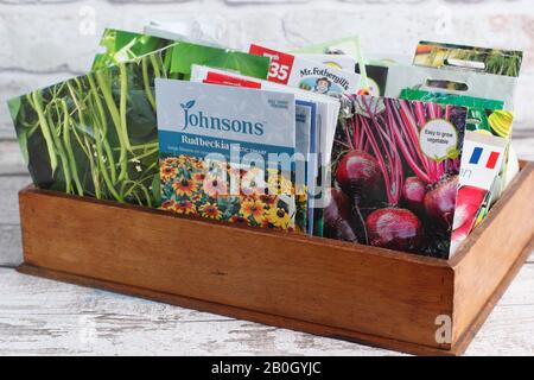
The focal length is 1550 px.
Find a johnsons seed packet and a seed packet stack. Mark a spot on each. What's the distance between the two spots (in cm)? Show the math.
Johnsons seed packet: pixel (228, 153), depth ≈ 98.9 cm
Seed packet stack: pixel (283, 137), depth ≈ 97.0 cm
Offset in the image plane ≈ 3.6 cm
Depth offset = 98.9 − 97.0 = 1.9 cm
Distance = √(offset in the image plane² + depth offset²) = √(3.6² + 1.9²) = 4.1 cm
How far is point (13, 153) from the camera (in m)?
1.305
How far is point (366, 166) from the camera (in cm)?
96.8
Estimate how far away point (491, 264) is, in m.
1.016
